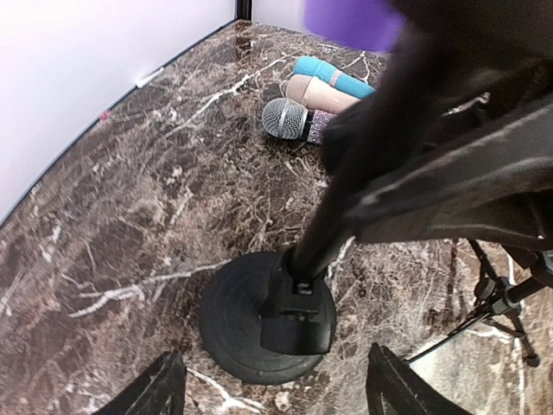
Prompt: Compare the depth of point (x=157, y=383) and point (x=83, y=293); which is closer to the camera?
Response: point (x=157, y=383)

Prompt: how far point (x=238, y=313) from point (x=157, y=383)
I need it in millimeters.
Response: 163 millimeters

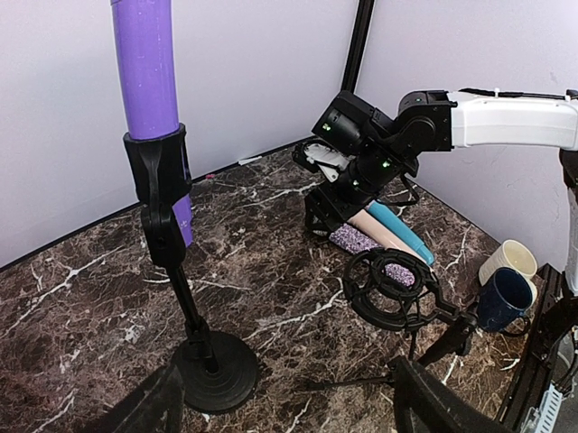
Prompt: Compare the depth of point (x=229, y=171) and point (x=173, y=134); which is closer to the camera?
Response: point (x=173, y=134)

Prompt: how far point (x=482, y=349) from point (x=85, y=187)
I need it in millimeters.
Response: 753 millimeters

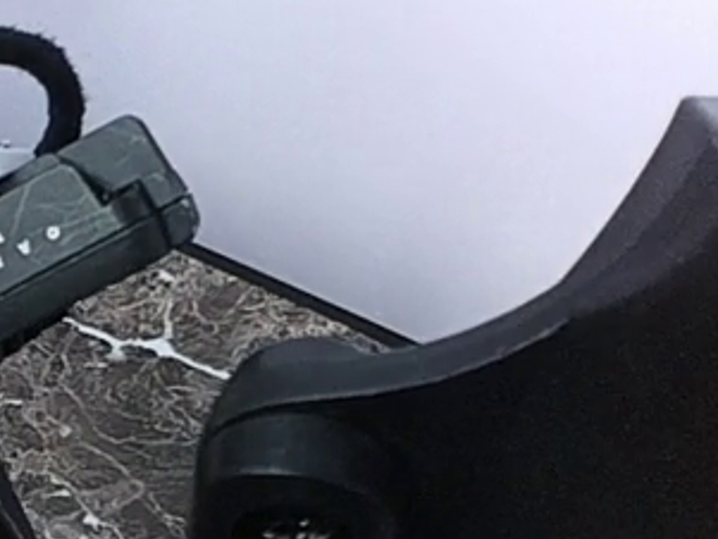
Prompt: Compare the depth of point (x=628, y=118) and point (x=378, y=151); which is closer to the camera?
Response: point (x=628, y=118)

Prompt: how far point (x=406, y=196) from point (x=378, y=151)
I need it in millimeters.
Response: 32 millimeters

